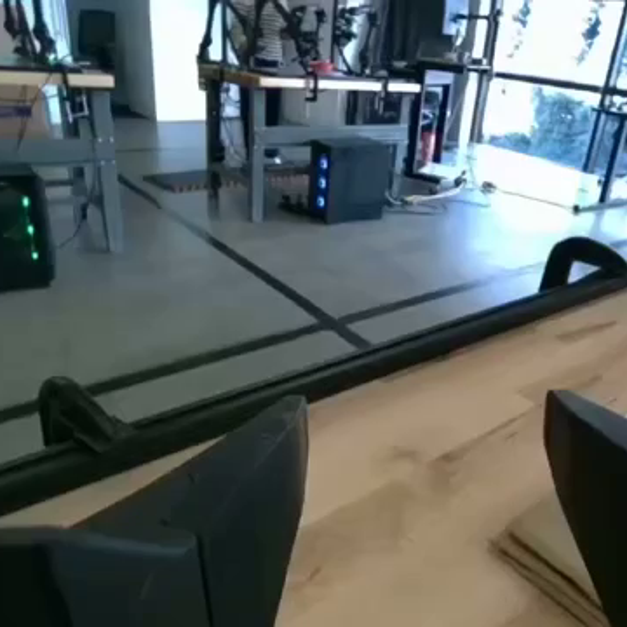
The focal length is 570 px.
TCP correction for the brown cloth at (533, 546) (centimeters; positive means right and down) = 7.5, 15.7
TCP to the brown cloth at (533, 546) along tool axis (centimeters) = 14.1
